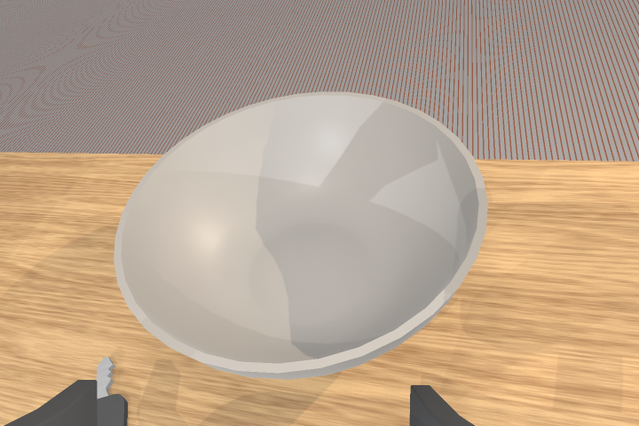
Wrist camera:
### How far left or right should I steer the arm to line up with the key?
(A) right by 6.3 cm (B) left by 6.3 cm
(B) left by 6.3 cm

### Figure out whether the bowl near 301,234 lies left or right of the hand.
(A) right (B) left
(A) right

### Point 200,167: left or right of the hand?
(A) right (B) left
(B) left

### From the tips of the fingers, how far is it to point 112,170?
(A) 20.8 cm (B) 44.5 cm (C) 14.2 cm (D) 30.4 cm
(A) 20.8 cm

